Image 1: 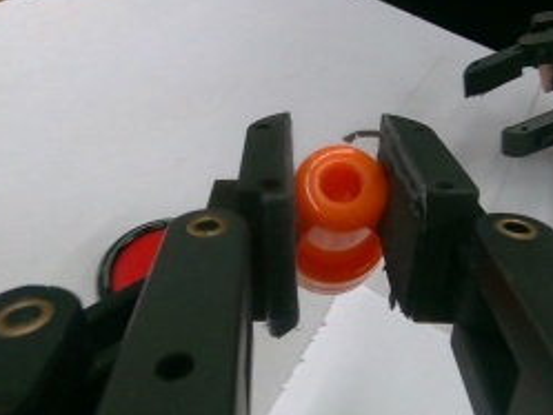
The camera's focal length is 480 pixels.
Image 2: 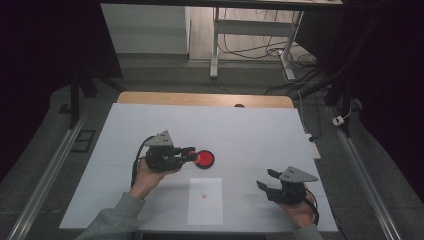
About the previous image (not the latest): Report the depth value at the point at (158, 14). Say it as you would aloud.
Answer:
four hundred five millimetres
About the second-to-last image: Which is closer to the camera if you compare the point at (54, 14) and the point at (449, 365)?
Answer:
the point at (449, 365)
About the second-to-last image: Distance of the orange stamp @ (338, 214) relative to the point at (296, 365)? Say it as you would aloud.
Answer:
one hundred thirty-nine millimetres
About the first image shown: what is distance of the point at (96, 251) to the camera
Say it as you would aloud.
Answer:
two hundred thirty-nine millimetres
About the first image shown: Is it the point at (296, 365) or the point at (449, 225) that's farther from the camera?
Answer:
the point at (296, 365)
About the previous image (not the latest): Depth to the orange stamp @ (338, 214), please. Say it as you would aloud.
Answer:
ninety-eight millimetres
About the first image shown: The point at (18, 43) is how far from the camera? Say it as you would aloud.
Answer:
three hundred forty-three millimetres
